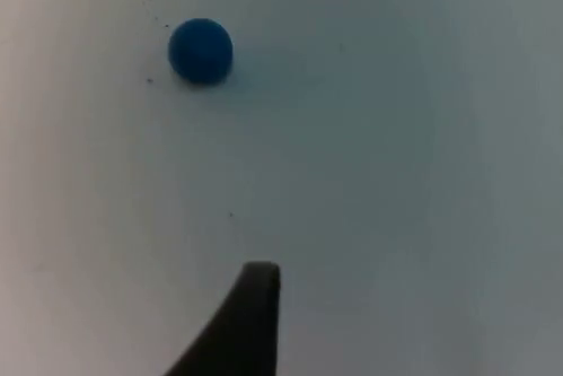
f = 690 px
- Could you tell me the width of the blue ball?
(A) 0.023 metres (B) 0.039 metres
- B
